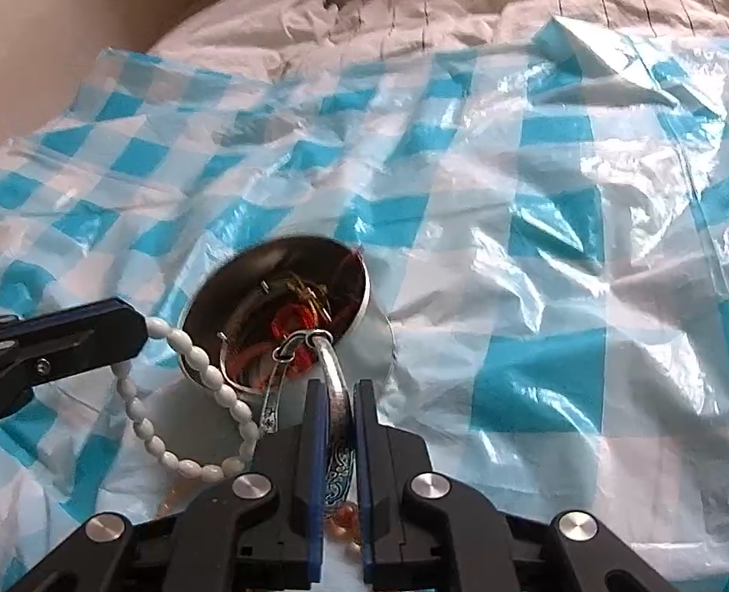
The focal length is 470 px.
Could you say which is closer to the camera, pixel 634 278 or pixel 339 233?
pixel 634 278

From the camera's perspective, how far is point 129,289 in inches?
13.09

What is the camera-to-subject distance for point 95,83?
0.541 metres

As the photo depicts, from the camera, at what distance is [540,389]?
18.2cm

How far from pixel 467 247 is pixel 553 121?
0.158 meters

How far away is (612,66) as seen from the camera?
0.345 meters

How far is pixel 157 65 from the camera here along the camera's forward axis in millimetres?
556

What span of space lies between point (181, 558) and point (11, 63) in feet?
3.111

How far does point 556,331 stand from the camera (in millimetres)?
204

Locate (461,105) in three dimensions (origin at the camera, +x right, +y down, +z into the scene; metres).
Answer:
(0.091, -0.174, 0.399)

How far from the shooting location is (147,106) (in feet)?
1.779

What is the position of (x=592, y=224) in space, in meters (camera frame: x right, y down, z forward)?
(0.130, -0.039, 0.243)

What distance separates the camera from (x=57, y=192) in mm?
422

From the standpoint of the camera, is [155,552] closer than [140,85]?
Yes

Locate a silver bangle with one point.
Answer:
(338, 433)

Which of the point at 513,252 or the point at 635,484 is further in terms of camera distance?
the point at 513,252

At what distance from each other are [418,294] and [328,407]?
0.151 meters

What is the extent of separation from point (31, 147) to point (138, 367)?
40.8 cm
